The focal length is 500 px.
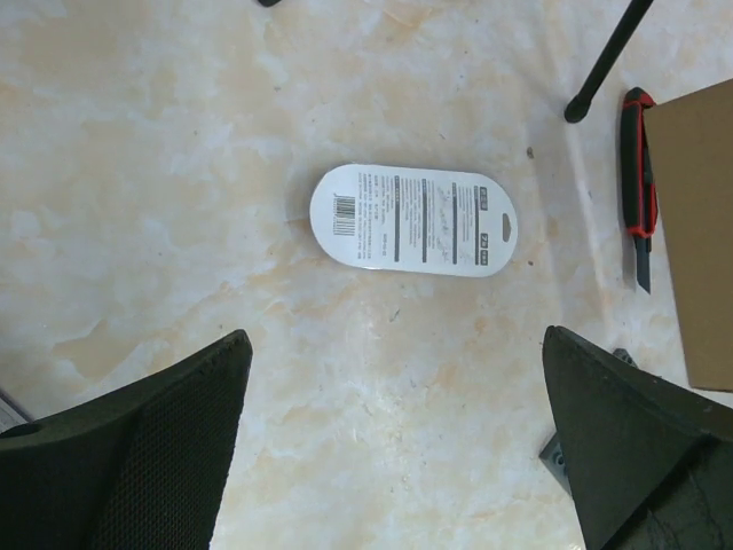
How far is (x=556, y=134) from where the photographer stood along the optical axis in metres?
0.429

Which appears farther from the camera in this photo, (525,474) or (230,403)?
(525,474)

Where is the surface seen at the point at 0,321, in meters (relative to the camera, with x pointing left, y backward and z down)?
(0.196, -0.278, 0.025)

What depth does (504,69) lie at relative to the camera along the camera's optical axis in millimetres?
414

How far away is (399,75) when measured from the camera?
377mm

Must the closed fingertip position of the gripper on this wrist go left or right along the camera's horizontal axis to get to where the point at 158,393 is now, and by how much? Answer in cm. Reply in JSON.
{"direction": "left", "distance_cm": 4.9}

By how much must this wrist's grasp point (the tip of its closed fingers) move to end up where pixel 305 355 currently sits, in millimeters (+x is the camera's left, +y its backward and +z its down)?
(51, -186, 35)

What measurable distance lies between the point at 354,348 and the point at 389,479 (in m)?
0.096

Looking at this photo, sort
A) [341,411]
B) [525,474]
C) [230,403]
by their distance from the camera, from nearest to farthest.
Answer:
[230,403] < [341,411] < [525,474]

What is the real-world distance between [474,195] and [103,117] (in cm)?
25.0

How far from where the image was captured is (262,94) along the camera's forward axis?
0.339 meters

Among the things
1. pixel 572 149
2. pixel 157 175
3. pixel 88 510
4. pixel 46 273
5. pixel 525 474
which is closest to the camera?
pixel 88 510

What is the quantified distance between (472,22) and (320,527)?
404 mm

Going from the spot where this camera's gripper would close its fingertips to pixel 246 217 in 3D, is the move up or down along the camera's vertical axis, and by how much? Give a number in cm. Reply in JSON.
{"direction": "up", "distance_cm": 5.7}

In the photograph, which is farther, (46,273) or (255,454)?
(255,454)

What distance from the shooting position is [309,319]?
1.108 feet

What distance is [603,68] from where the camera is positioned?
0.373 meters

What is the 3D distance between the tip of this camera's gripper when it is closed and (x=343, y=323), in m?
0.199

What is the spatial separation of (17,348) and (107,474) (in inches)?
9.95

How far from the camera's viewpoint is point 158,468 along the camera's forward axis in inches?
3.63

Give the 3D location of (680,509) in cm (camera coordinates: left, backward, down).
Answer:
(-5.0, -7.4, 3.7)

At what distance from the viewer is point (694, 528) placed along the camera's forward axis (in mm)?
71

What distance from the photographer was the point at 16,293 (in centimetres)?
28.1

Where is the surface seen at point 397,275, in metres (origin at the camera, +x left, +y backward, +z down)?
(-0.024, -0.363, 0.000)

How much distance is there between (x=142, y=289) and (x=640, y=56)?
502mm

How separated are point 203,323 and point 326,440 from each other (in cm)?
11.2

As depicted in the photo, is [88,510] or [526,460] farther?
[526,460]
